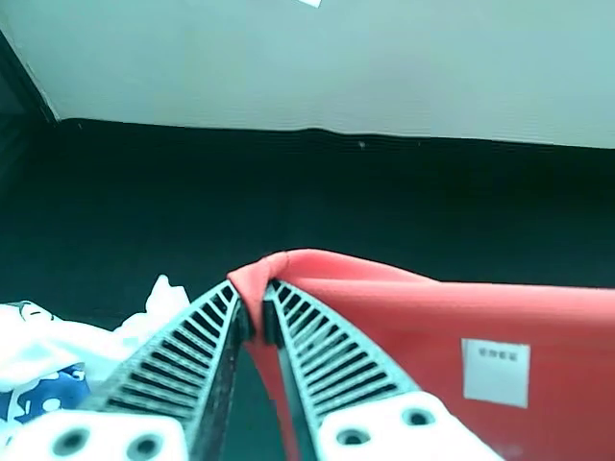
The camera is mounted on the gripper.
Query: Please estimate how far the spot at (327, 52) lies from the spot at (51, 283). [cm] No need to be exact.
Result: 45 cm
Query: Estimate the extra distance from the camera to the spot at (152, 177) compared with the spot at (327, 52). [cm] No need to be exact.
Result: 13 cm
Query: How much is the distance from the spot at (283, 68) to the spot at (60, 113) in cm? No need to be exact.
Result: 39 cm
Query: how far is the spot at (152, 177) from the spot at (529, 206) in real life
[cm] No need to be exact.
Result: 54 cm
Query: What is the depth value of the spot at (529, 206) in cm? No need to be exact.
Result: 57 cm
